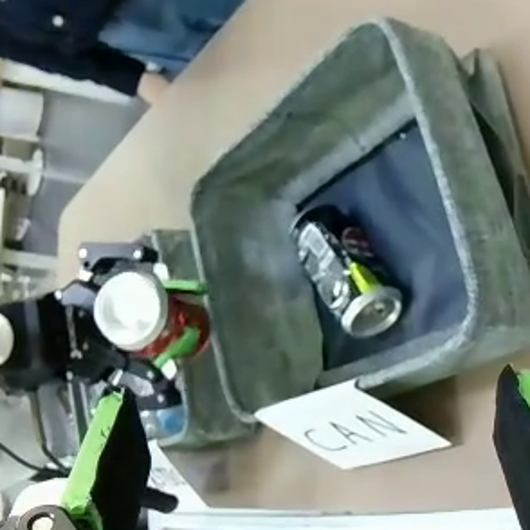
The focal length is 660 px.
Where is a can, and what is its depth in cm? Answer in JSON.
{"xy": [350, 278], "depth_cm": 50.3}
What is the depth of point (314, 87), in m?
0.468
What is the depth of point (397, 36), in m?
0.379
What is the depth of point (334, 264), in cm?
51.8
